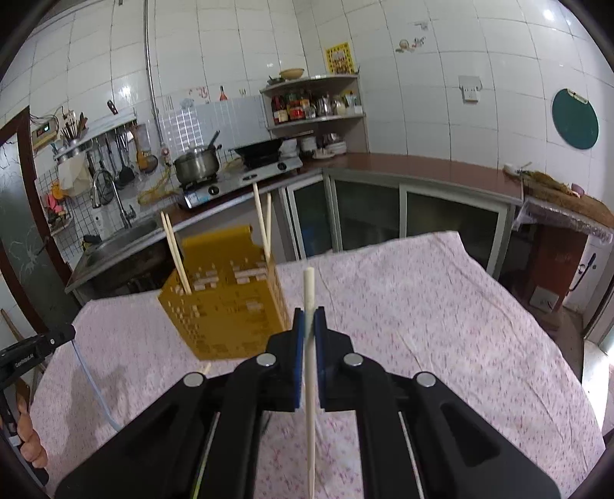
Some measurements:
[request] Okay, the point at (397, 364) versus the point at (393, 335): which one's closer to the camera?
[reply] the point at (397, 364)
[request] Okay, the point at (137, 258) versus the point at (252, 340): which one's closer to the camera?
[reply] the point at (252, 340)
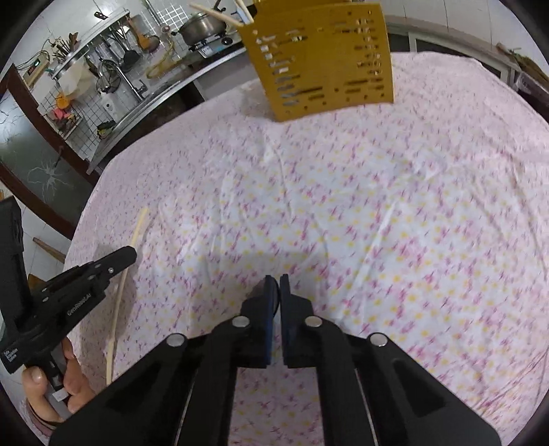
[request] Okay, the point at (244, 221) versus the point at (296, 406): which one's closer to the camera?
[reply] the point at (296, 406)
